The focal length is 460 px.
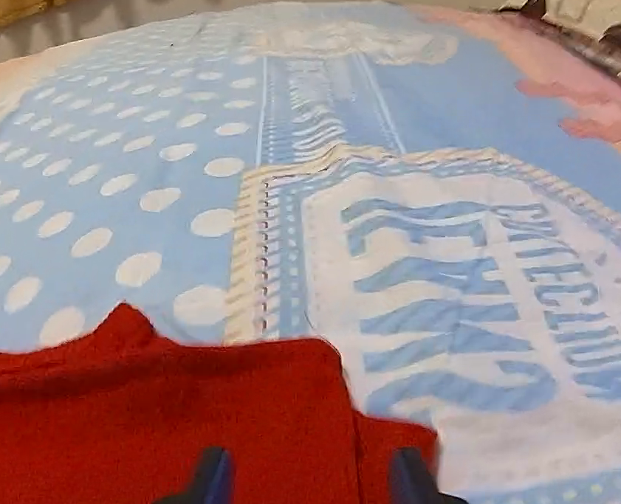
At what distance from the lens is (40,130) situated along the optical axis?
0.48m

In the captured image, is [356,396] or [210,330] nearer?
[356,396]

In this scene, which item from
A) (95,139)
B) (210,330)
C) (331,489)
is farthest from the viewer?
(95,139)

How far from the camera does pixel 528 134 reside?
15.90 inches

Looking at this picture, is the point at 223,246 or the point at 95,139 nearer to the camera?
the point at 223,246

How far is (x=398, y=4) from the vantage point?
100.8cm

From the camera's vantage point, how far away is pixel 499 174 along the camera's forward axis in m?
0.34

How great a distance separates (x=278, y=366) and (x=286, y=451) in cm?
3.9

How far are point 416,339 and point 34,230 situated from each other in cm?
29.5

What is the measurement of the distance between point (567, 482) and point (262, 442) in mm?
135

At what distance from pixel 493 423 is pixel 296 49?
22.75 inches

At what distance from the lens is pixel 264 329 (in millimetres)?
227

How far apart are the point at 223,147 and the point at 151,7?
5.523 feet

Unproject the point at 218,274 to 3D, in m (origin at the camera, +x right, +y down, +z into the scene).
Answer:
(-0.052, 0.012, 0.258)

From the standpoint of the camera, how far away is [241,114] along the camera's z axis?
1.419ft

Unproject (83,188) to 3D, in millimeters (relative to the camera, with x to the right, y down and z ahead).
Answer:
(-191, -61, 353)

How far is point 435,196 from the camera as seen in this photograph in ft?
1.03

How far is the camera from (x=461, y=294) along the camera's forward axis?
241 millimetres

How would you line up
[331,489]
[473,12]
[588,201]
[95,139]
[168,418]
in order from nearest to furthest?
[331,489] < [168,418] < [588,201] < [95,139] < [473,12]

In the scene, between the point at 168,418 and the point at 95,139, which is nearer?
the point at 168,418

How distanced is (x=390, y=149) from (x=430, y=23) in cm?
58.6

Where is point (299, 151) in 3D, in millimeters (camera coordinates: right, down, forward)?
(-9, -83, 366)

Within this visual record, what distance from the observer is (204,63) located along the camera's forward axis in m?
0.60
